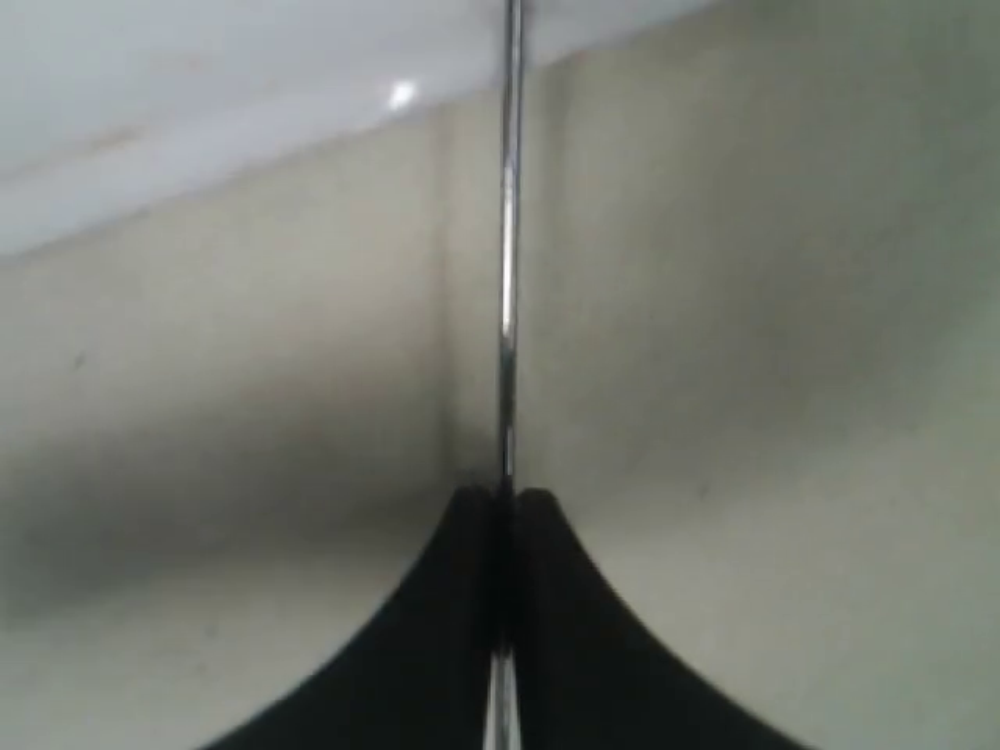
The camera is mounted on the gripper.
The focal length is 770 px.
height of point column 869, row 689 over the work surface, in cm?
Its height is 0.0 centimetres.
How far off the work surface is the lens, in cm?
It's 10.2 centimetres up.
